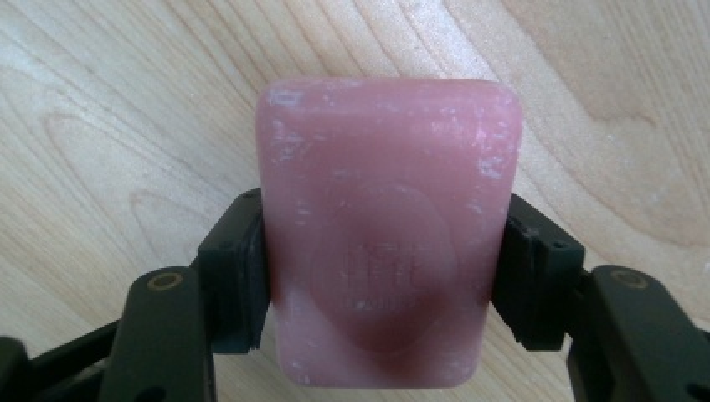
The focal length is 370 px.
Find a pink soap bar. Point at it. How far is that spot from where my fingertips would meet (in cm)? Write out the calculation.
Where the fingertips would meet: at (383, 221), depth ≈ 11.2 cm
Pink soap bar: at (387, 153), depth ≈ 5.9 cm
Ahead = object depth − fingertip depth = 5.9 − 11.2 = -5.3 cm
Right of the fingertips ≈ -0.3 cm
Down from the fingertips ≈ -1.4 cm
Distance = √(ahead² + right² + down²) = √((-5.3)² + (-0.3)² + (-1.4)²) = 5.5 cm
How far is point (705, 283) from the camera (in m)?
0.11
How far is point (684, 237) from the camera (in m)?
0.10
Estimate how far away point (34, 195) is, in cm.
10.4
